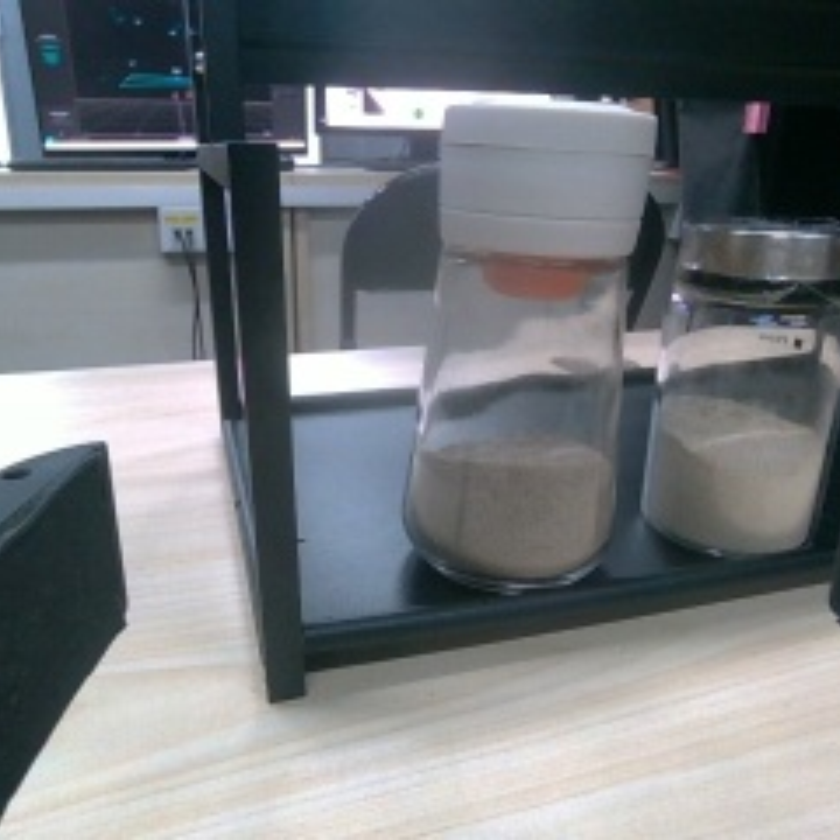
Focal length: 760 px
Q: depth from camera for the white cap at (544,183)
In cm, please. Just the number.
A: 20.8
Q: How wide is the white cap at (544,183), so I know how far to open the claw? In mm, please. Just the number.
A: 40
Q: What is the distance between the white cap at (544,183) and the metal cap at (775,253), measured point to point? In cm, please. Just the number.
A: 9.1
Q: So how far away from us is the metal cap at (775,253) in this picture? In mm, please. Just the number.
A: 246
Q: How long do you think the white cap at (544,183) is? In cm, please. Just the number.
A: 5.9
